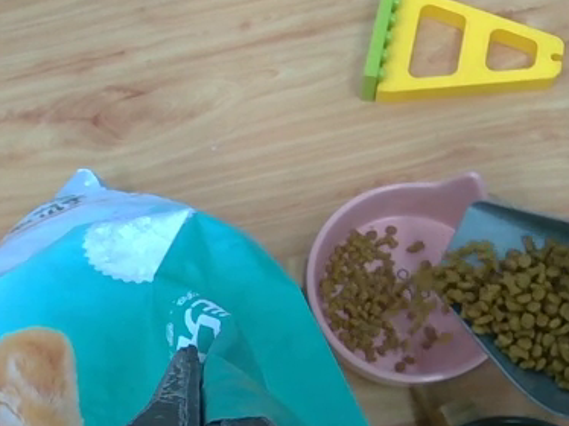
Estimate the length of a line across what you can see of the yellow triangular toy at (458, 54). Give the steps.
Actual size ≈ 13.2 cm
Opposite edges: (373, 32), (554, 79)
Size in the image = sqrt((554 - 373)^2 + (79 - 32)^2) = 187 px
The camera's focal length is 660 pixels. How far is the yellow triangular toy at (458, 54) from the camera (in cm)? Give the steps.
Distance from the camera = focal length * actual size / size in the image = 660 * 13.2 / 187 = 46.6 cm
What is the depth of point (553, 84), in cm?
47.5
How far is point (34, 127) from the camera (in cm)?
53.2
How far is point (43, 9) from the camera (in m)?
0.567
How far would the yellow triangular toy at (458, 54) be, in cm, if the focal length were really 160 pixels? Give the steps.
Distance from the camera = focal length * actual size / size in the image = 160 * 13.2 / 187 = 11.3 cm
